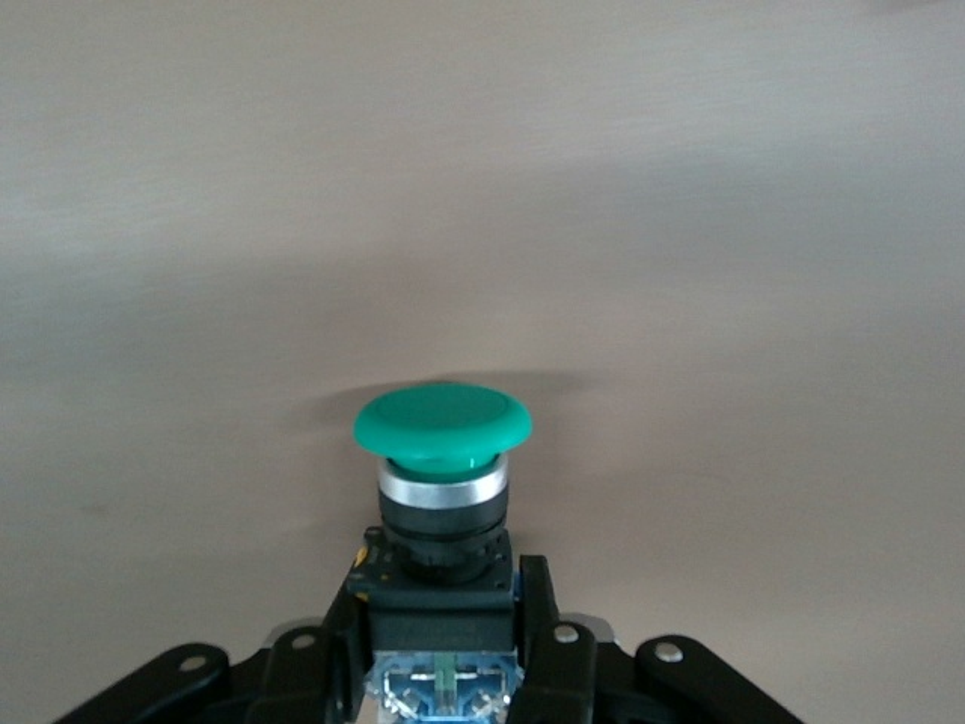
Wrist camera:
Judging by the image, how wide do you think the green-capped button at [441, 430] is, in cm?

My estimate is 4 centimetres.

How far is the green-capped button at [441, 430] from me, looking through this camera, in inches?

It's roughly 5 inches from the lens.

